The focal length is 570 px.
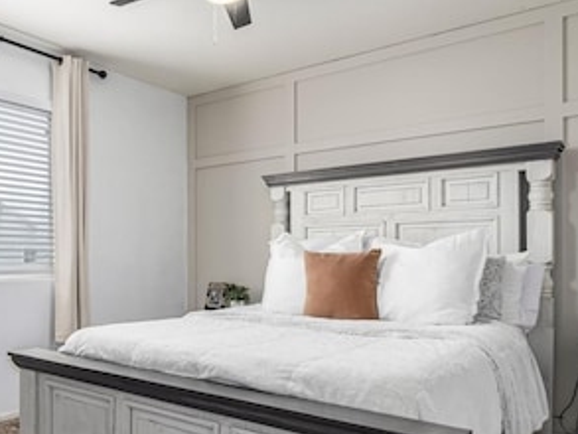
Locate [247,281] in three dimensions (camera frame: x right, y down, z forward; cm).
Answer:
(-36, 53, 472)

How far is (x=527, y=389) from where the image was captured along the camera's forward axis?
284cm

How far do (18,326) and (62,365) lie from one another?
1.54 meters

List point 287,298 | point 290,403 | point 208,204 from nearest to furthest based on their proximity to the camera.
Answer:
point 290,403 → point 287,298 → point 208,204

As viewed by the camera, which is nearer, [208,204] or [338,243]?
[338,243]

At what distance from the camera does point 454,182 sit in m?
3.86

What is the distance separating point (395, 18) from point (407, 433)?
2928 millimetres

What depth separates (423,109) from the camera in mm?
4134

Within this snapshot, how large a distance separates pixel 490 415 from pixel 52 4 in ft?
9.83

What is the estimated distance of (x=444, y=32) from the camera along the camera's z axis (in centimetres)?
408

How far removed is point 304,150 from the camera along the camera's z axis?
452 centimetres

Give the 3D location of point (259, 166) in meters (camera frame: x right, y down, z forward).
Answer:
(-0.27, -0.40, 4.75)

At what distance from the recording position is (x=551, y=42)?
376cm

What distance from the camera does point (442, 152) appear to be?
4.05 metres

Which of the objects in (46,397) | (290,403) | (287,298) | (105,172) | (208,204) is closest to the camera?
(290,403)

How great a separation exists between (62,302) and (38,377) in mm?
1417

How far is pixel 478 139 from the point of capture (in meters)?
3.97

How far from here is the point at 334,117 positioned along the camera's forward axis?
443 cm

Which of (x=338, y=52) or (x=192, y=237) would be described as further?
(x=192, y=237)

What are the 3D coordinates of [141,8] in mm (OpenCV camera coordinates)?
(-877, -1211, 3324)

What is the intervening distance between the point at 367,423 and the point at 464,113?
2892 millimetres

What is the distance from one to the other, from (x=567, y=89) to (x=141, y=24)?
250cm

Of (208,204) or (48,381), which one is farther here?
(208,204)
